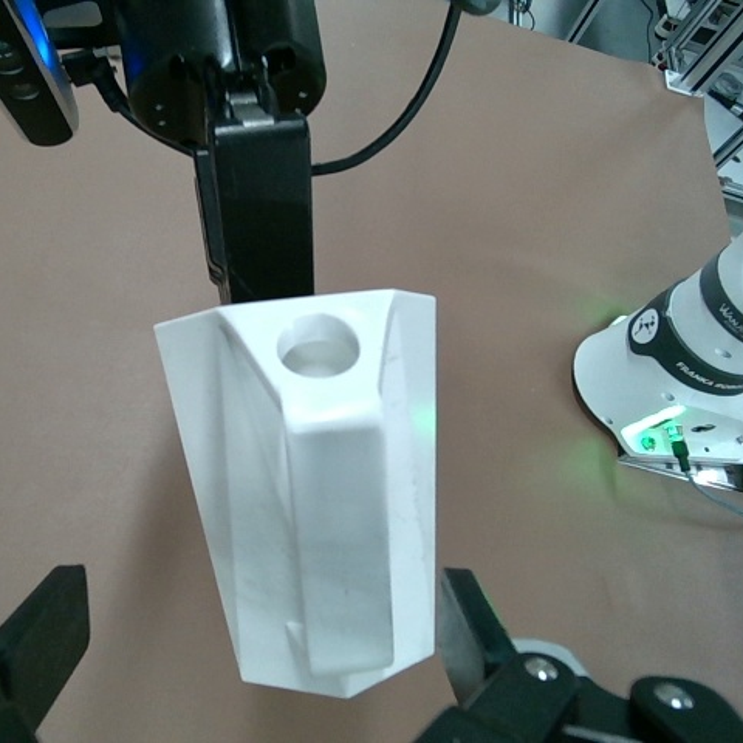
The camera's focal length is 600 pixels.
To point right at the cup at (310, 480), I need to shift 1.3cm to the right and 3.5cm up.
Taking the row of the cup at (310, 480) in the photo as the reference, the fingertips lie below it.
